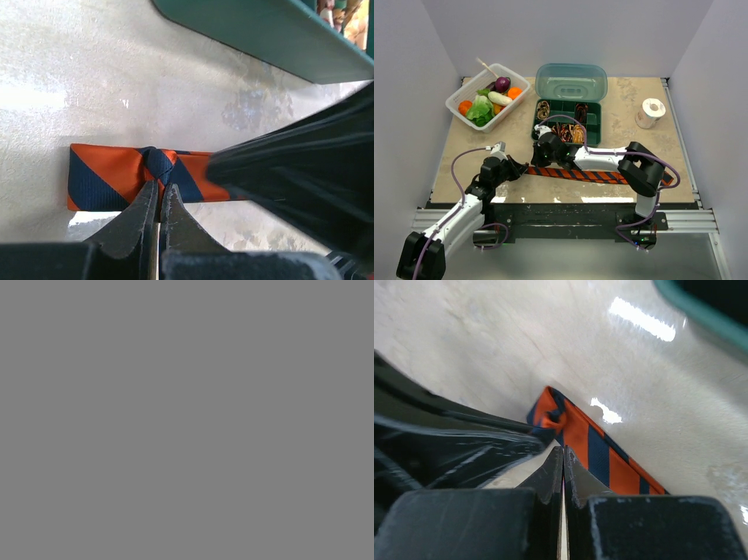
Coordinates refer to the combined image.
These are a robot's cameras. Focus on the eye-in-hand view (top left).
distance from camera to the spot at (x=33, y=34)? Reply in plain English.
The camera sees the spot at (x=33, y=34) at a depth of 5.8 in.

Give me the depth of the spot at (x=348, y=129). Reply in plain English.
The picture puts the spot at (x=348, y=129) at a depth of 4.7 in.

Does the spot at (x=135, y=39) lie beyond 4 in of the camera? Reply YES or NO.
YES.

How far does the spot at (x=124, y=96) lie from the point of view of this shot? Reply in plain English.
In this image, the depth of the spot at (x=124, y=96) is roughly 7.2 in.

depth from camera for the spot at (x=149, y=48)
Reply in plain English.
The spot at (x=149, y=48) sits 7.8 in from the camera.

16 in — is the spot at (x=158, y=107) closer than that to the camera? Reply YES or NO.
YES.

